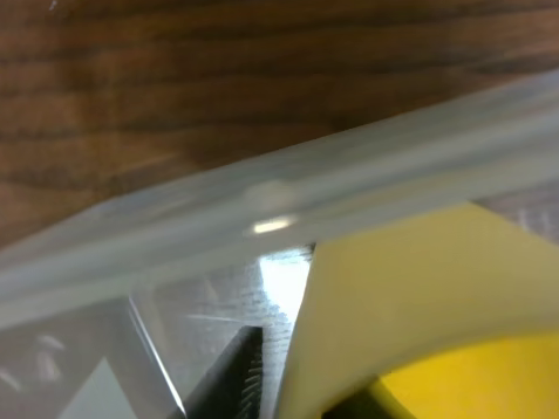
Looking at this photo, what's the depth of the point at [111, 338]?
roughly 0.154 meters
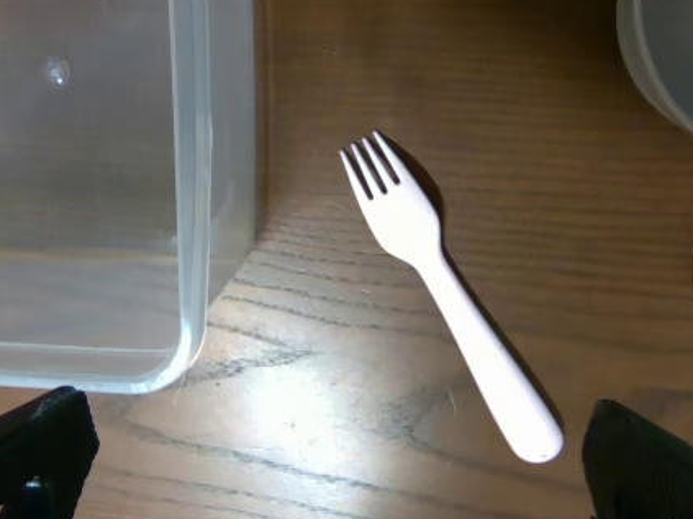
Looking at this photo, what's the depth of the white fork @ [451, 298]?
roughly 0.226 meters
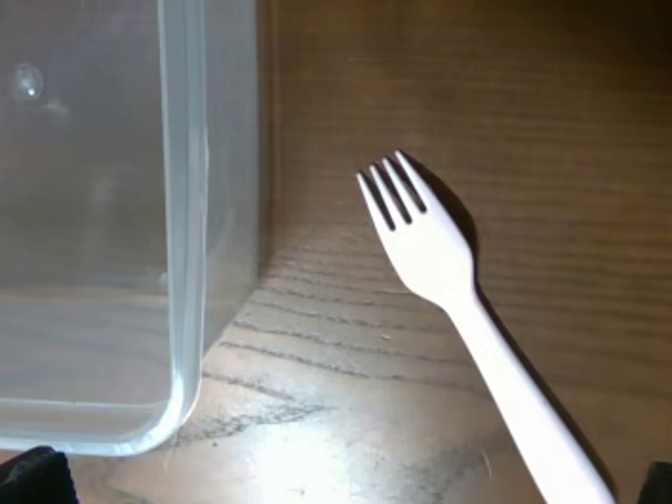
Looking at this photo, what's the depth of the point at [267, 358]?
roughly 0.236 meters
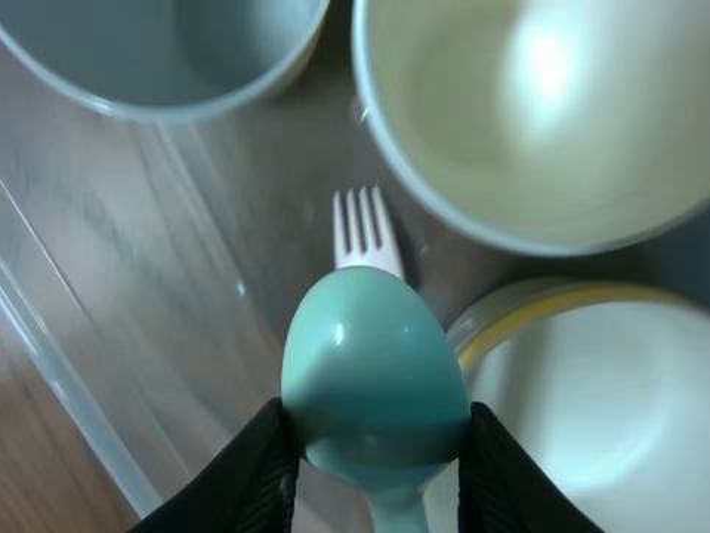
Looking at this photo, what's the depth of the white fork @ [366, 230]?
roughly 0.196 meters
